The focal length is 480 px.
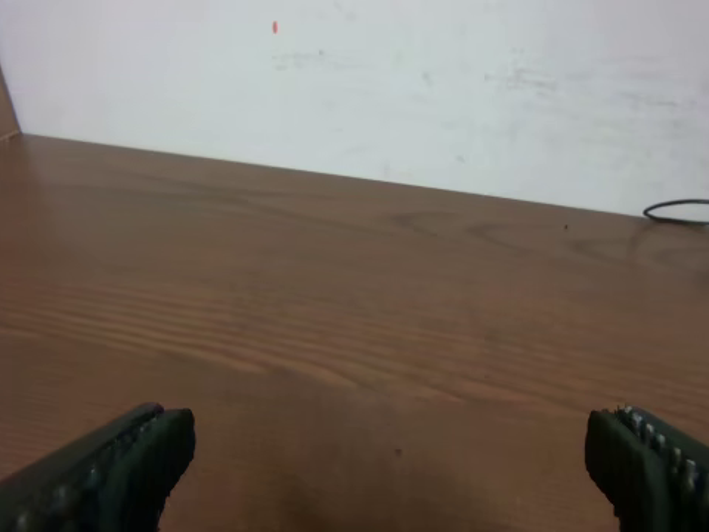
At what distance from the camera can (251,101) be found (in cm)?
60.2

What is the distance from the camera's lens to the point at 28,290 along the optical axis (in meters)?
0.393

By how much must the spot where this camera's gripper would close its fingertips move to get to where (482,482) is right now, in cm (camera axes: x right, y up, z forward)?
(6.5, -8.7, 16.7)

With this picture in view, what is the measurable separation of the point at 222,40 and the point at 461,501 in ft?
1.794

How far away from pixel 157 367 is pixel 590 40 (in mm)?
528

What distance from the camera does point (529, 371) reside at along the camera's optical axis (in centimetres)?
33.7

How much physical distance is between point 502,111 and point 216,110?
35.3cm

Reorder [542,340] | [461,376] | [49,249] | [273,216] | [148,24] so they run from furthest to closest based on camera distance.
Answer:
[148,24] → [273,216] → [49,249] → [542,340] → [461,376]

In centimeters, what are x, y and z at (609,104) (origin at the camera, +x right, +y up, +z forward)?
(29.5, 18.7, 53.1)

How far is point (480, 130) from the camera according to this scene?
571 mm

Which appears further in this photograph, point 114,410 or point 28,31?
point 28,31

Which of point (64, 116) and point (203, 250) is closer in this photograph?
point (203, 250)

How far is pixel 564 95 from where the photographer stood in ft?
1.753

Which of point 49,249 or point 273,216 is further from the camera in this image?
point 273,216

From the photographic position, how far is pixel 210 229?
49.1 cm

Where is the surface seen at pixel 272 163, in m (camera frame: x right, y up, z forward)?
(-0.106, 0.134, 0.639)

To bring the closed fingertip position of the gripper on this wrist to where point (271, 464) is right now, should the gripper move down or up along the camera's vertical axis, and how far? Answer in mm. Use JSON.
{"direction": "down", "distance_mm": 76}

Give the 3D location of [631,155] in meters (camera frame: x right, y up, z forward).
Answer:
(0.337, 0.134, 0.555)

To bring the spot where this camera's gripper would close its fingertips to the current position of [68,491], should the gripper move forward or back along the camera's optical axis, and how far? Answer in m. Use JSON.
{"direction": "back", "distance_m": 0.026}

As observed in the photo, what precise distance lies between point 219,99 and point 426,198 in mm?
284

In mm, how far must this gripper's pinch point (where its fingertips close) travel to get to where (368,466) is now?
192

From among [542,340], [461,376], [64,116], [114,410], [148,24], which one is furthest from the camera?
[64,116]

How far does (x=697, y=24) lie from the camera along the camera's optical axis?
47.7cm

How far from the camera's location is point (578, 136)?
55.5 centimetres

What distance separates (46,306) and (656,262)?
1.836ft

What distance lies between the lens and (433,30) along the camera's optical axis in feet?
1.724

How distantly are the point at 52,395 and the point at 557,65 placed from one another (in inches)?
21.86
